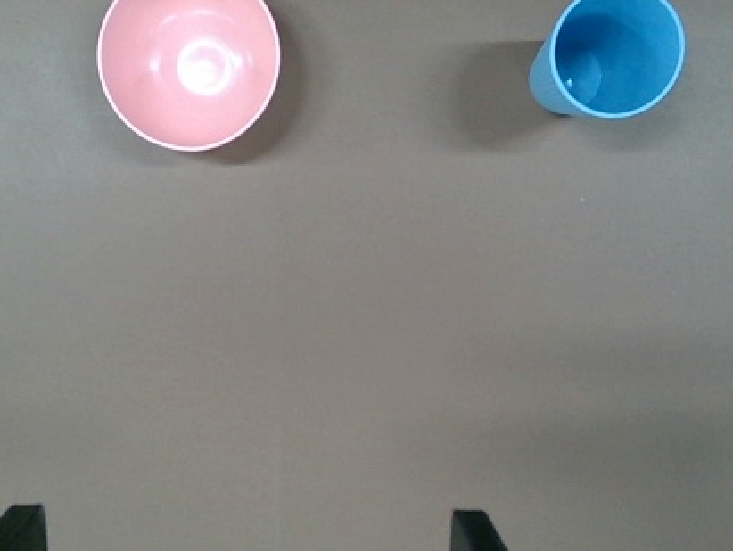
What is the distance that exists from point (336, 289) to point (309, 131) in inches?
5.10

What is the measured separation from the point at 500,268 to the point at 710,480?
24.9cm

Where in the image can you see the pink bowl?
(186,54)

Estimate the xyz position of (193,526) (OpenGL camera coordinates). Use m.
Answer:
(-0.151, -0.219, -0.589)

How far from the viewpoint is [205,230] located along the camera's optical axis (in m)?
0.56

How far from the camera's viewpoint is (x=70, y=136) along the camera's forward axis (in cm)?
54.5

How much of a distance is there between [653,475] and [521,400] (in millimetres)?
126

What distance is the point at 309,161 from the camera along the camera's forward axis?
0.55 metres

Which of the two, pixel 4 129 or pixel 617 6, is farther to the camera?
pixel 4 129

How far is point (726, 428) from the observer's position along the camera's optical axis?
587 mm

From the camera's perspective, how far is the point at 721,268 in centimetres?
57.1

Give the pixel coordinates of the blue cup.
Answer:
(612, 50)

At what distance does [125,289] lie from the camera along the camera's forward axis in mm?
561

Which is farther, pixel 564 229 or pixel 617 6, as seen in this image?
pixel 564 229

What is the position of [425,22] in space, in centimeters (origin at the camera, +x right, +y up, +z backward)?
(4.5, 19.7, -54.1)

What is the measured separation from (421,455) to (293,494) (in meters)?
0.11

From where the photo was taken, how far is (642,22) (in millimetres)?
470

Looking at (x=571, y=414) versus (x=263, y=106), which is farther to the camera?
(x=571, y=414)

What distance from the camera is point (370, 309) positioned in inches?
22.37
